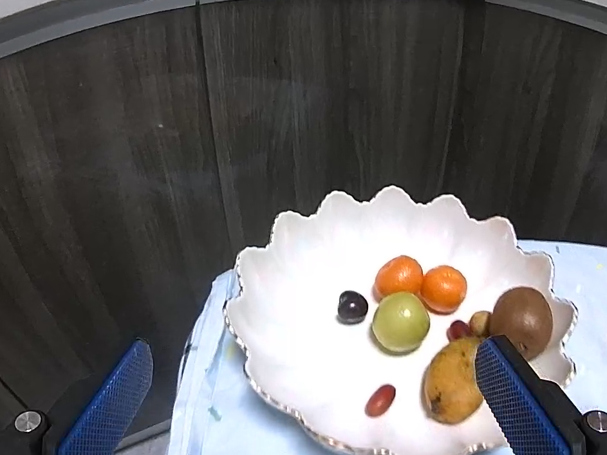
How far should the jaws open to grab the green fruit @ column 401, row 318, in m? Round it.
I'd estimate 0.05 m.

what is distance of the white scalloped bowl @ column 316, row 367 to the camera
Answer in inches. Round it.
Close to 12 in.

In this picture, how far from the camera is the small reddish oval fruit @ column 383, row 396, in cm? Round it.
Roughly 27 cm from the viewpoint.

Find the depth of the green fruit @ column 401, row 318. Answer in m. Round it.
The camera is 0.30 m from the green fruit @ column 401, row 318.

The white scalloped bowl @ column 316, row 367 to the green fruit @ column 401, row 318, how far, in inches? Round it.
Roughly 3 in.

